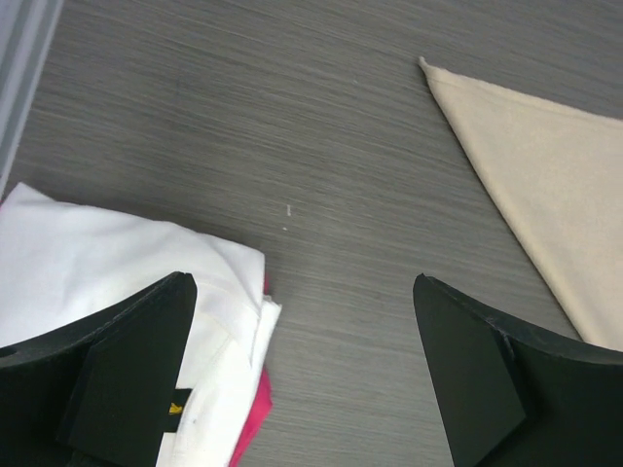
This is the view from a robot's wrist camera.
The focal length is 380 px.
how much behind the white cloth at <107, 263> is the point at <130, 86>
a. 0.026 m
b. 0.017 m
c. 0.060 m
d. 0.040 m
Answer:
c. 0.060 m
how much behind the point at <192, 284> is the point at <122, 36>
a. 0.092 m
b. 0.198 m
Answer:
b. 0.198 m
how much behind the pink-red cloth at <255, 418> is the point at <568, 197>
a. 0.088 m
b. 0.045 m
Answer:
a. 0.088 m
